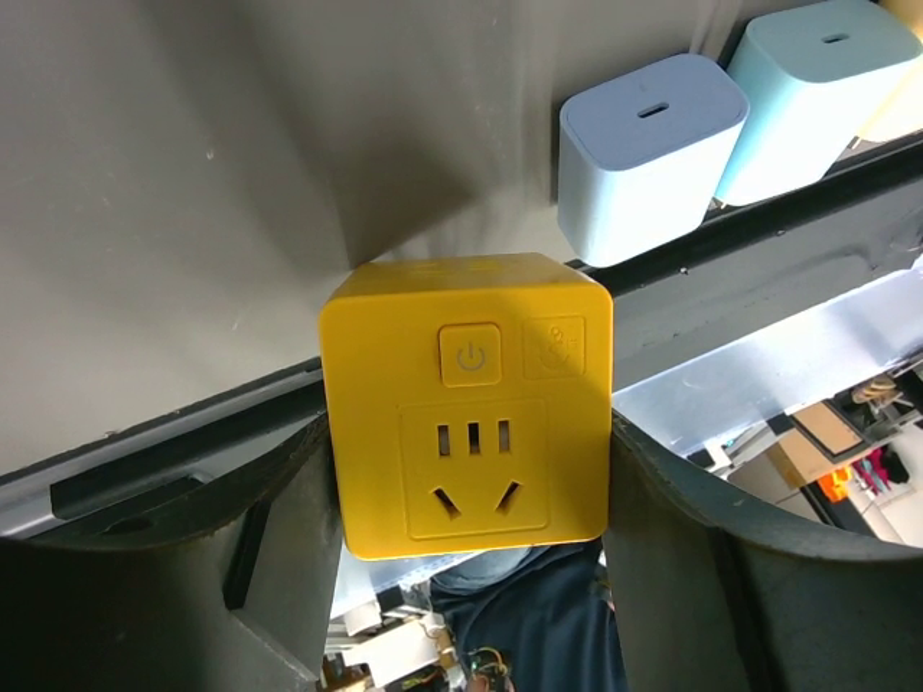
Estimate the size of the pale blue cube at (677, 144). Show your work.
Real span ≈ 4.9 cm
Edges: (559, 195), (746, 115)
Apparent span = √((746 - 559)² + (195 - 115)²) = 203 px
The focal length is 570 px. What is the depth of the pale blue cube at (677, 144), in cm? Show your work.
Depth = focal length × real span / apparent span = 570 × 4.9 / 203 = 13.8 cm
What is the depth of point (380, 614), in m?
0.684
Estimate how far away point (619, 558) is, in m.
0.119
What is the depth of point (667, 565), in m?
0.090
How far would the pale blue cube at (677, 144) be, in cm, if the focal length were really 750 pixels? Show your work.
Depth = focal length × real span / apparent span = 750 × 4.9 / 203 = 18.1 cm
